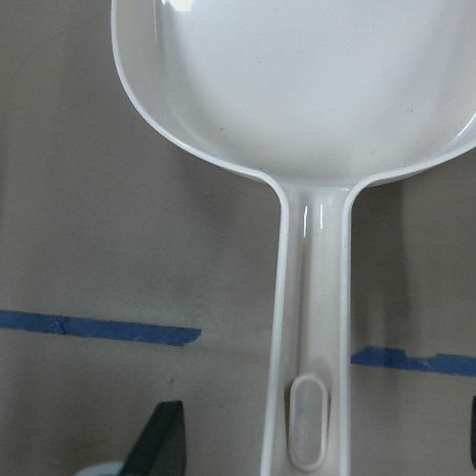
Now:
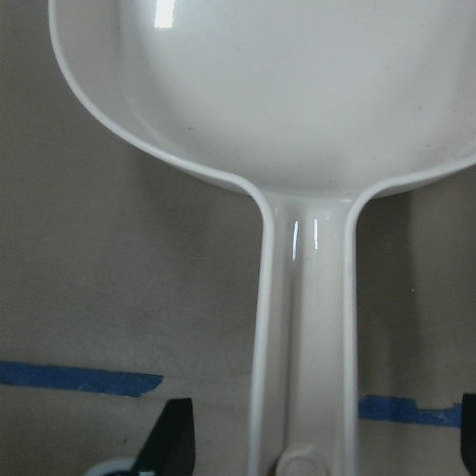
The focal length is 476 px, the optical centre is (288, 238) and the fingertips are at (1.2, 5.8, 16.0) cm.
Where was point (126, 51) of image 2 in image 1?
[166, 65]
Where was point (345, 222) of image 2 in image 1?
[343, 207]
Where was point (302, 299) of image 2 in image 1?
[311, 267]
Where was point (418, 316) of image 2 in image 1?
[408, 282]
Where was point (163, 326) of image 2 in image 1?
[201, 289]
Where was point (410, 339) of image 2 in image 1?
[402, 301]
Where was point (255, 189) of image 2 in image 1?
[274, 182]
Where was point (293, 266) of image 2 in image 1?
[304, 242]
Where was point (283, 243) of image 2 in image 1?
[295, 224]
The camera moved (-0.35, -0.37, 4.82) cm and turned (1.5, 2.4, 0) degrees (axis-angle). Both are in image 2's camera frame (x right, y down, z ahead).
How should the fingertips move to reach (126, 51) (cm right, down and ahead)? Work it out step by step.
Match in image 1: (166, 65)
Lens distortion: small
Corrected for the turn = (166, 65) rotated by (-1.5, -2.4, 0) degrees = (146, 77)
Parallax in y = 77 − 51 = 26 px
Pixels from centre = 77 − 238 = -161 px
Depth = (focal length × move down − pixels from centre × move ahead) ÷ parallax = (476 × (-0.37) − (-161) × 4.82) ÷ 26 = (-176.12 − (-776.02)) ÷ 26 = 599.9 ÷ 26 = 23.1 cm
Right of the camera = (x − centre x) × depth ÷ focal length = (126 − 288) × 23.1 ÷ 476 = -7.9 cm
Down from the camera = (y − centre y) × depth ÷ focal length = (51 − 238) × 23.1 ÷ 476 = -9.1 cm
Offset = (right, down, depth) − fingertips = (-7.9, -9.1, 23.1) − (1.2, 5.8, 16.0) = (-9.1, -14.9, 7.1) cm
Would the fingertips close on that exact spot? no
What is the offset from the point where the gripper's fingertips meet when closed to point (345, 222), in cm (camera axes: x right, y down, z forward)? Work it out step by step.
Match in image 1: (343, 207)
Lens distortion: small
Corrected for the turn = (343, 207) rotated by (-1.5, -2.4, 0) degrees = (323, 220)
Parallax in x = 323 − 345 = -22 px
Pixels from centre = 323 − 288 = 35 px
Depth = (focal length × move right − pixels from centre × move ahead) ÷ parallax = (476 × (-0.35) − 35 × 4.82) ÷ (-22) = (-166.6 − 168.7) ÷ (-22) = -335.3 ÷ (-22) = 15.2 cm
Right of the camera = (x − centre x) × depth ÷ focal length = (345 − 288) × 15.2 ÷ 476 = 1.8 cm
Down from the camera = (y − centre y) × depth ÷ focal length = (222 − 238) × 15.2 ÷ 476 = -0.5 cm
Offset = (right, down, depth) − fingertips = (1.8, -0.5, 15.2) − (1.2, 5.8, 16.0) = (0.6, -6.3, -0.8) cm
Would the fingertips close on that exact spot? no
